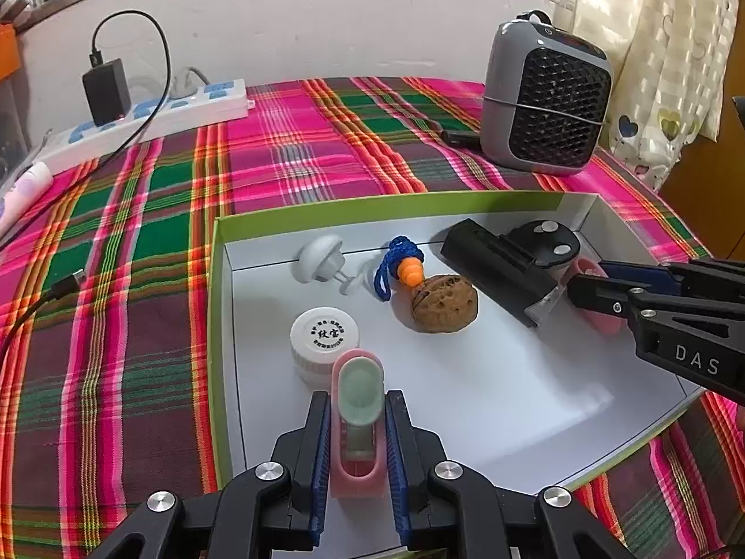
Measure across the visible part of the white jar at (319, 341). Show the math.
Actual span ~ 3.0 cm
Edges: (298, 373), (341, 310)
Span in the image = sqrt((341 - 298)**2 + (373 - 310)**2) = 76 px
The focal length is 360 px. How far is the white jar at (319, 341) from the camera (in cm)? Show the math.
Distance from the camera = focal length * actual span / span in the image = 360 * 3.0 / 76 = 14.2 cm
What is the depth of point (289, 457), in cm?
8.7
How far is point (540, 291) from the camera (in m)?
0.153
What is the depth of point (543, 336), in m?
0.163
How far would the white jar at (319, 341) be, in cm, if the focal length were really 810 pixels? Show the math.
Distance from the camera = focal length * actual span / span in the image = 810 * 3.0 / 76 = 32.0 cm
